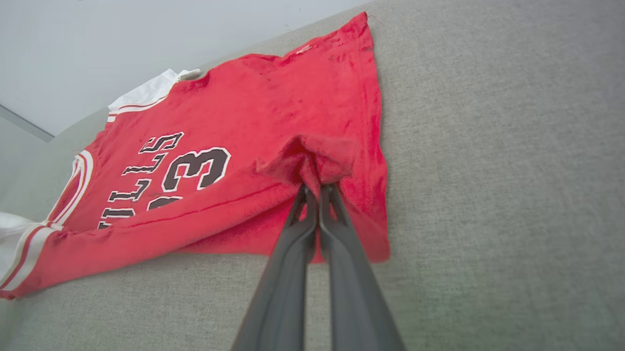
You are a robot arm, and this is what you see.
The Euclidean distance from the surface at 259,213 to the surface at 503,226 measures 143 millimeters.
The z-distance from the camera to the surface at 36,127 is 859 millimeters.
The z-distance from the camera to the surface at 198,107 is 310 millimeters.
